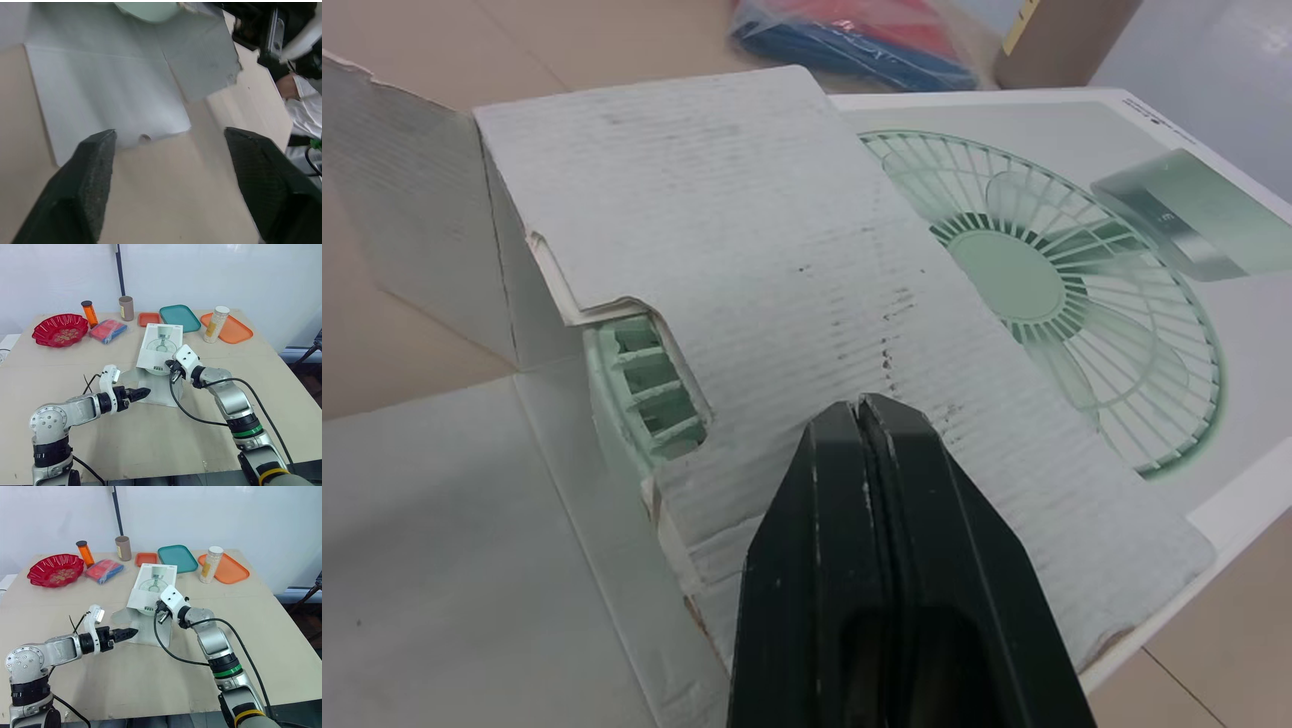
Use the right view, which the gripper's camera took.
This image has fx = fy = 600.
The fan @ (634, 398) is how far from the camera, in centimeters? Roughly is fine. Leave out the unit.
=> 10
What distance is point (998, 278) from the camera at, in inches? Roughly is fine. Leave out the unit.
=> 6
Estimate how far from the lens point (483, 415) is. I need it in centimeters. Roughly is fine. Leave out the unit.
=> 16
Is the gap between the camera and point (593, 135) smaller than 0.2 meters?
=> yes
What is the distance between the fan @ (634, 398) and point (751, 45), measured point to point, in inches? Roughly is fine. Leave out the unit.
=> 12
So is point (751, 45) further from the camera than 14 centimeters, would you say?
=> yes
